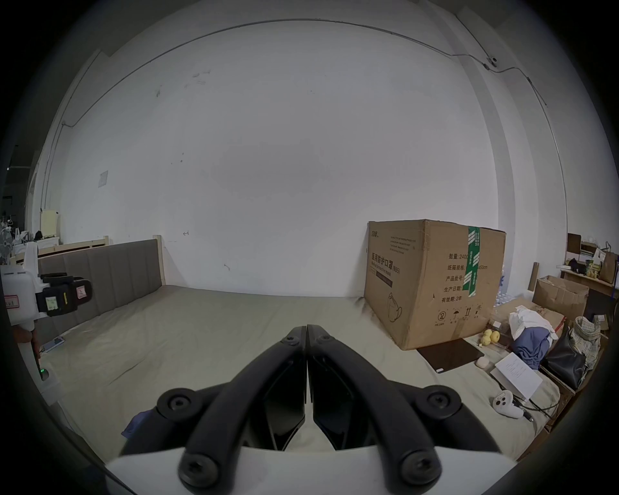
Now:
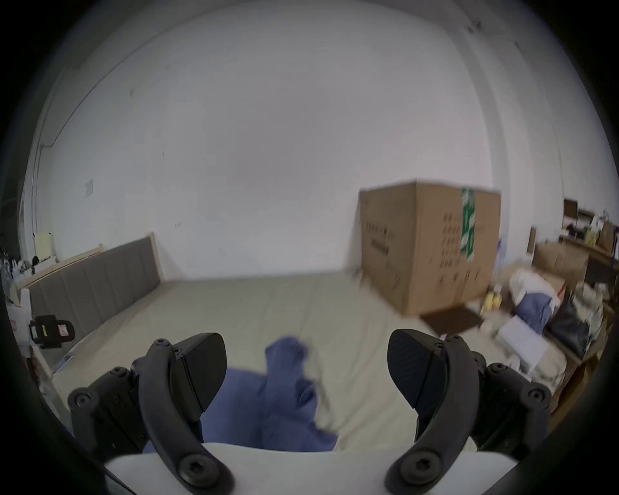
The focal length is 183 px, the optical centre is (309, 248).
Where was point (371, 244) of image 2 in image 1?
[375, 274]
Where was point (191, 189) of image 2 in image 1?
[204, 199]
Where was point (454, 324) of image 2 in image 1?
[451, 358]
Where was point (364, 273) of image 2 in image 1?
[366, 302]
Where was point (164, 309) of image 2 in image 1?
[163, 313]
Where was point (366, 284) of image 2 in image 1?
[367, 314]
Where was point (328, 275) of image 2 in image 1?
[329, 301]
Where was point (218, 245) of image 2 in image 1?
[224, 258]
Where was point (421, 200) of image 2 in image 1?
[428, 237]
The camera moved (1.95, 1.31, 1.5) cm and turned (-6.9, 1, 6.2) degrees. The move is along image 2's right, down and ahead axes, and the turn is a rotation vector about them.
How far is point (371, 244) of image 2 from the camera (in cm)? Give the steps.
Same point in image 1: (375, 274)
Lens distortion: small
With the camera's turn undone = (375, 274) rotated by (6.9, -1, -6.2) degrees = (372, 245)
Shift in x = 372 − 371 = 1 px, too small to triangulate
Estimated depth ≈ 99.0 cm
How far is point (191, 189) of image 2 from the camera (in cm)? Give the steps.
Same point in image 1: (204, 199)
Lens distortion: too large to triangulate
Estimated depth ≈ 102.7 cm
